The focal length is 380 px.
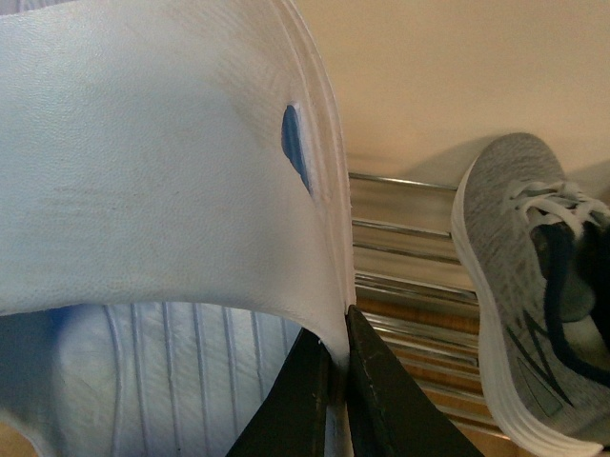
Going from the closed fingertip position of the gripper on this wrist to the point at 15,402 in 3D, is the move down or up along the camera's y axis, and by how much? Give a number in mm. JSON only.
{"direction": "down", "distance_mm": 31}

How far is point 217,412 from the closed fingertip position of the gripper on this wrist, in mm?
55

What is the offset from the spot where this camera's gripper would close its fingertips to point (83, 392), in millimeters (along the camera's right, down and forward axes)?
(-83, 32, 27)

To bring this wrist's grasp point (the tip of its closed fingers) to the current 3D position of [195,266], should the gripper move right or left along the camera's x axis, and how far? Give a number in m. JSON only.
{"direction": "left", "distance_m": 0.026}

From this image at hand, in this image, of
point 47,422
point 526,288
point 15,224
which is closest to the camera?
point 15,224

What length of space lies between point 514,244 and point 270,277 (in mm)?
240

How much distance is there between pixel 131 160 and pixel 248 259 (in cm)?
2.7

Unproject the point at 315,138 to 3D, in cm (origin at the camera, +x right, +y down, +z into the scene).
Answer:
(0.3, -2.5, 10.0)

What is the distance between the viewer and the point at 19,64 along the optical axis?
2.91 inches

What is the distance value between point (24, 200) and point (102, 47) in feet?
0.115

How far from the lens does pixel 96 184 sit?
64 mm

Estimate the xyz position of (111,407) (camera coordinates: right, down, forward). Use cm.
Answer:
(-6.5, 5.8, 12.6)

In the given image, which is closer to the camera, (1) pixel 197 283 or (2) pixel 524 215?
(1) pixel 197 283

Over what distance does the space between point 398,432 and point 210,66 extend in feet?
0.249

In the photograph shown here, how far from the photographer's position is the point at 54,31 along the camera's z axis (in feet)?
0.252

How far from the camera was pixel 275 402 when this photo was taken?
65 mm

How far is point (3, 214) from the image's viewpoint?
0.201 feet

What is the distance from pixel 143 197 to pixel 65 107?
0.97 inches

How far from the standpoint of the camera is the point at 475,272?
28.1 cm

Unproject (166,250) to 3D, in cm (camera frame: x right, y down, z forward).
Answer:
(-2.3, 0.3, 6.2)

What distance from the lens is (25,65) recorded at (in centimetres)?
7.4

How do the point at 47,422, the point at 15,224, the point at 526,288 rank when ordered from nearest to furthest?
1. the point at 15,224
2. the point at 47,422
3. the point at 526,288

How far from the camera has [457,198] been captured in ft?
1.018

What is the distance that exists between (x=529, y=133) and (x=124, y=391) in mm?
330

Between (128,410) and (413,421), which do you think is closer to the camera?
(413,421)

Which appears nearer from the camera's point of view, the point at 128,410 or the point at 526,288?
the point at 128,410

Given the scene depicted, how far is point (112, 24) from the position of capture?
0.254 ft
